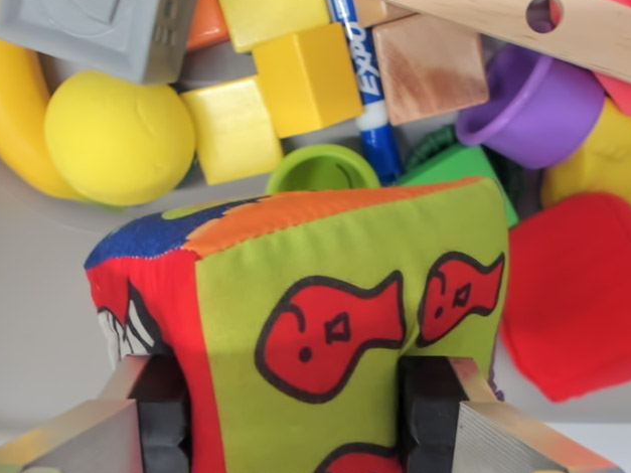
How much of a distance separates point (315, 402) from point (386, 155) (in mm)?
177

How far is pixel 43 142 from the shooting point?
23.4 centimetres

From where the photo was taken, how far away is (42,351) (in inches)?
8.32

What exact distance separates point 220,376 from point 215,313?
1.1 cm

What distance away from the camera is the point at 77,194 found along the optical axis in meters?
0.25

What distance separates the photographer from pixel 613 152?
0.754 feet

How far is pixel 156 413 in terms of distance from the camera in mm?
89

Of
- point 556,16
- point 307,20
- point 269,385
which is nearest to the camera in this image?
point 269,385

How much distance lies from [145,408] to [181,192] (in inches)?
7.52

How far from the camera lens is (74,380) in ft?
0.67

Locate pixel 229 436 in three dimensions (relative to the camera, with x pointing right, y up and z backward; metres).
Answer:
(-0.014, -0.033, -0.086)

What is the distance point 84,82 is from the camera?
0.683 feet

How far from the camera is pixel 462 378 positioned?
0.10 meters

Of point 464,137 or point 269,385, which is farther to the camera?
point 464,137

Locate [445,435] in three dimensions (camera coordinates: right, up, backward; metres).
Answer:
(0.023, -0.036, -0.092)

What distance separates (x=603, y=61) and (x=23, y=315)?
254 mm

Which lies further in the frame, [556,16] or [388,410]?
[556,16]

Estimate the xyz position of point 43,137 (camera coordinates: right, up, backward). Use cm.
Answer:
(-12.3, 4.5, -23.4)

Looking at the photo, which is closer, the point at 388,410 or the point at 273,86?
the point at 388,410

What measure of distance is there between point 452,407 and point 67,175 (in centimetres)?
18.8

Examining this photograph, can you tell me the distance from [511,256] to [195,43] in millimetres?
175

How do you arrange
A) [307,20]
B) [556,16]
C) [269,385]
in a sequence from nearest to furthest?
[269,385] → [556,16] → [307,20]

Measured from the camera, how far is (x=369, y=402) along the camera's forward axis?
9.8 cm
